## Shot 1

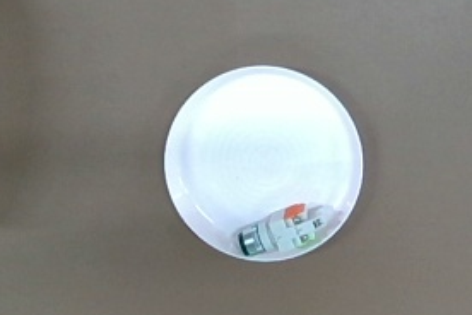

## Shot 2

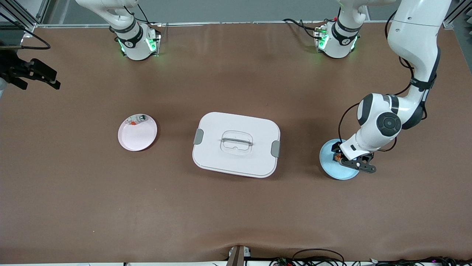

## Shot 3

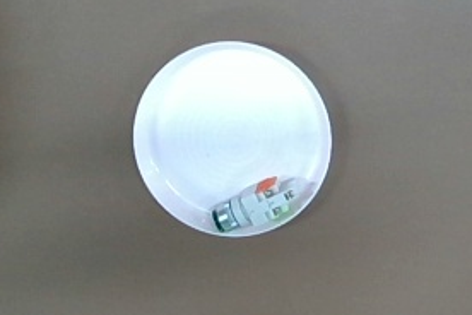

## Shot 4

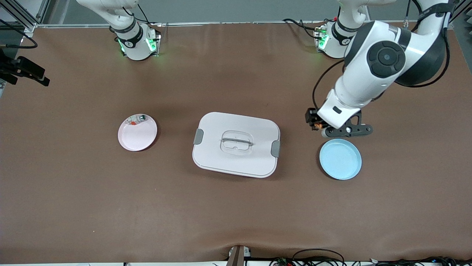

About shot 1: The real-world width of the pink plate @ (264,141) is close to 0.185 m.
